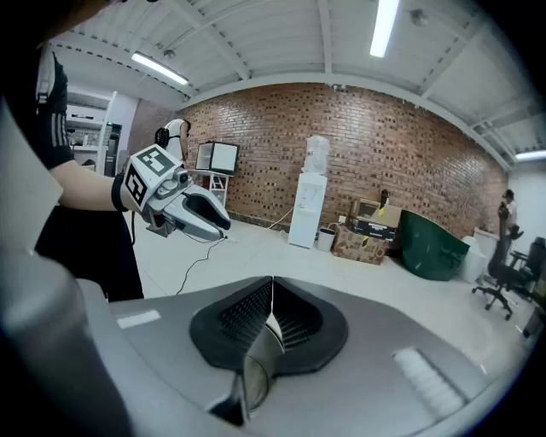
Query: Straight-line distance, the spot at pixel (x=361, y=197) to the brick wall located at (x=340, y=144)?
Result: ~77cm
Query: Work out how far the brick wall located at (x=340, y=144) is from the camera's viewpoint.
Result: ~152cm
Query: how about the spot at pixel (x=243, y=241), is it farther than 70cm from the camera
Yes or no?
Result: Yes
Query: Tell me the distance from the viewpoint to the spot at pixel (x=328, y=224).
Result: ~173cm
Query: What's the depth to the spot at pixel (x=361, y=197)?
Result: ~153cm
